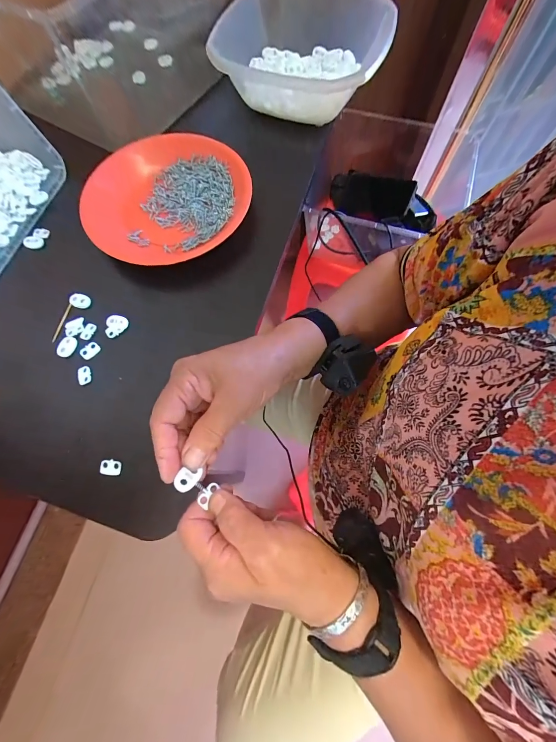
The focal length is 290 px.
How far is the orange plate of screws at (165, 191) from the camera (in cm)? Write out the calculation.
Opposite edges: (79, 197), (252, 196)
Physical size ≈ 20.5 cm
Apparent size = sqrt((252 - 79)^2 + (197 - 196)^2) = 173 px
Depth = focal length * physical size / apparent size = 290 * 20.5 / 173 = 34.4 cm
